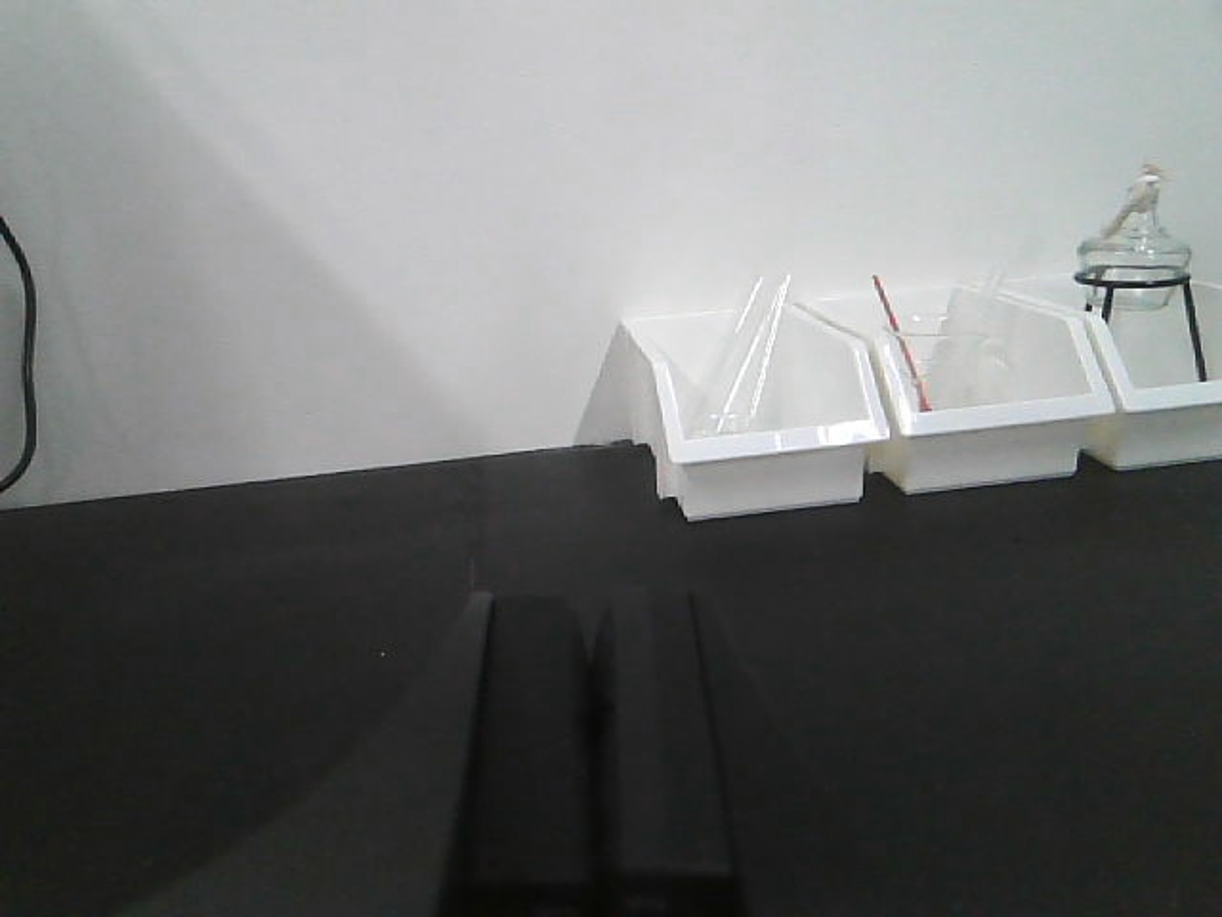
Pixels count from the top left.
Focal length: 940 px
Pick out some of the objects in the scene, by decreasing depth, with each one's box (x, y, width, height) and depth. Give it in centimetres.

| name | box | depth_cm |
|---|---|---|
| clear plastic cup | [884, 313, 126, 100] | 84.4 |
| black metal stand | [1073, 267, 136, 115] | 73.4 |
| white plastic bin | [622, 308, 266, 212] | 72.8 |
| clear glass jar | [1077, 164, 114, 145] | 72.1 |
| white plastic bin | [804, 288, 309, 205] | 70.7 |
| white plastic bin | [1008, 277, 214, 193] | 67.6 |

